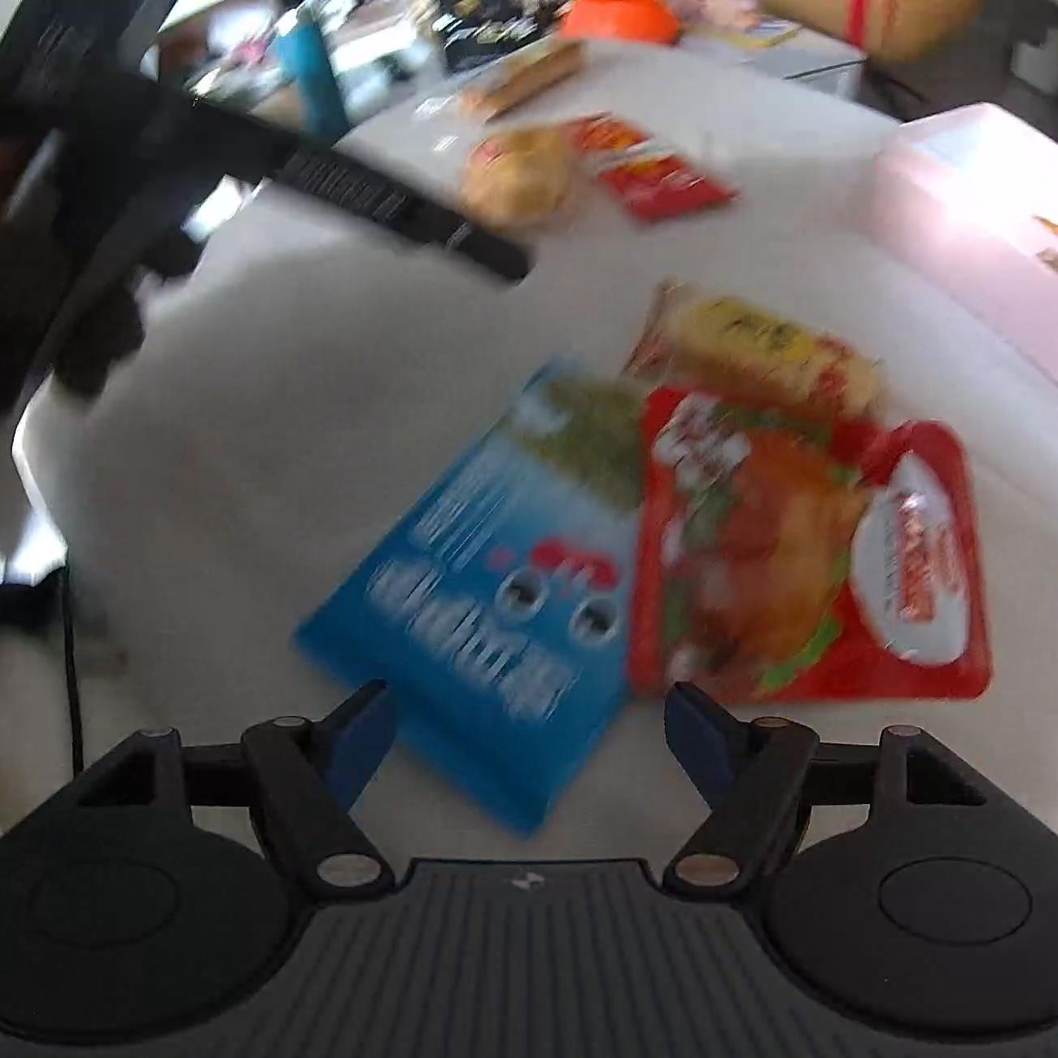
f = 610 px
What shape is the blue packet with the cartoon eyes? It is a flat rectangle.
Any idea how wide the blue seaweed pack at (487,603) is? Roughly 109mm.
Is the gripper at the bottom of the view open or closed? Open
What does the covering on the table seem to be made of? White cloth
